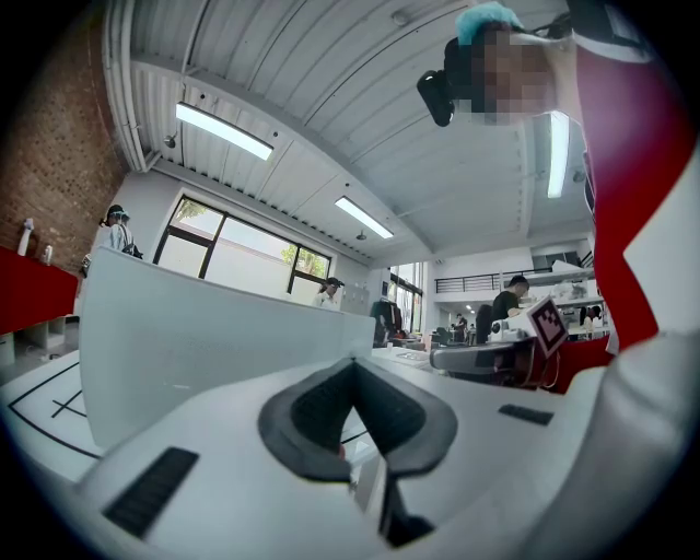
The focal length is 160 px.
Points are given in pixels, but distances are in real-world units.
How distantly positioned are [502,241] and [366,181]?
9.806ft

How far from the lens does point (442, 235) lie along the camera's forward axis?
3.17m

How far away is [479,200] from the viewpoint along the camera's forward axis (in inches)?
81.27

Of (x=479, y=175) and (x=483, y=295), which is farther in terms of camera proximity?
(x=483, y=295)

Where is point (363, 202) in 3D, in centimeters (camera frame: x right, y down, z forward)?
(20.2, -127.8, 262.0)

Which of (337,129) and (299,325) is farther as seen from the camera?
(337,129)

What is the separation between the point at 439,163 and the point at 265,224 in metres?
3.14

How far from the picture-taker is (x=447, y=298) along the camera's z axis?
514.8 cm

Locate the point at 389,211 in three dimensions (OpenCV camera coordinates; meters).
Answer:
(0.593, -1.045, 2.421)

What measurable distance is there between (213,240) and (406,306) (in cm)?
530.7

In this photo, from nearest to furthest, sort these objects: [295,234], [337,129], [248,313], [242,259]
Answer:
[248,313]
[337,129]
[242,259]
[295,234]

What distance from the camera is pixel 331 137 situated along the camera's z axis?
1529 mm

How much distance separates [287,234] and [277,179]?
129.0 centimetres

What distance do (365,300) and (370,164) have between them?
3.16 m

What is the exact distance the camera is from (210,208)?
2388mm

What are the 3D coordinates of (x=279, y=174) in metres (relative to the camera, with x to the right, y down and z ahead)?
(-1.086, -1.576, 2.129)

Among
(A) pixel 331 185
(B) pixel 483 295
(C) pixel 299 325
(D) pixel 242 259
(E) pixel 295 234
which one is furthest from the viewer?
(B) pixel 483 295

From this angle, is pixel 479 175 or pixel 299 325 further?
pixel 479 175

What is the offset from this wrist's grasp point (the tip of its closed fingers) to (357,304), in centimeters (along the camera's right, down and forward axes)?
(12.6, 58.0, 390.0)

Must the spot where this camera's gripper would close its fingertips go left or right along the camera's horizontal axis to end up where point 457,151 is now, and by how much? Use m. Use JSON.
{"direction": "right", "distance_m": 1.218}

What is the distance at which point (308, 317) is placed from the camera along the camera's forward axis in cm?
24.3

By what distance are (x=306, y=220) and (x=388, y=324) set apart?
350.5 centimetres

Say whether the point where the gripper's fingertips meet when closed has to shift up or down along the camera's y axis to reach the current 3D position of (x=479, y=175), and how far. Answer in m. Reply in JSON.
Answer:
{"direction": "up", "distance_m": 1.425}

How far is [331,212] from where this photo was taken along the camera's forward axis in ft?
9.84

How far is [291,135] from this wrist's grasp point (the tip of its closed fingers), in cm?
206.8

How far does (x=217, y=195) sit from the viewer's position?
227.0cm

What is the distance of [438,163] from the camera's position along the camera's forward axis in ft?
5.44
